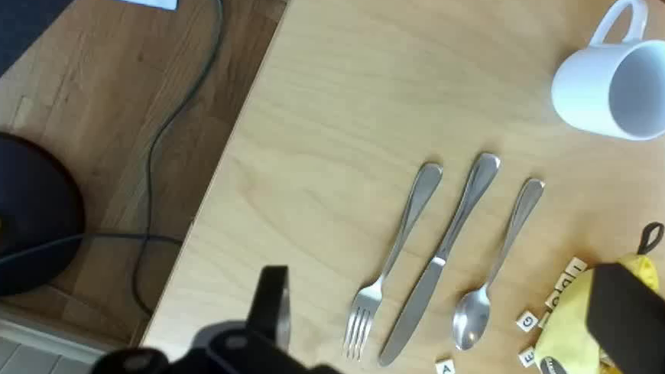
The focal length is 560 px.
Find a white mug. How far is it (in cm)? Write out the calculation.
Position in the image: (589, 95)
Opposite edges: (586, 130), (664, 41)
Size in the image = √((664 − 586)² + (130 − 41)²) = 118 px
True size ≈ 9.7 cm
Depth = focal length × true size ÷ size in the image = 560 × 9.7 ÷ 118 = 46.0 cm
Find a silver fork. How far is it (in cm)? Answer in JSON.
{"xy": [371, 294], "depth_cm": 57.4}
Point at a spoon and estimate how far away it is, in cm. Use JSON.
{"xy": [471, 317], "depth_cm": 59.1}
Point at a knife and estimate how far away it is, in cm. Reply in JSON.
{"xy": [413, 307], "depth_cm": 58.6}
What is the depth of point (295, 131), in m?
0.523
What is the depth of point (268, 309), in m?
0.131
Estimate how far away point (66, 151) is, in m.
1.293
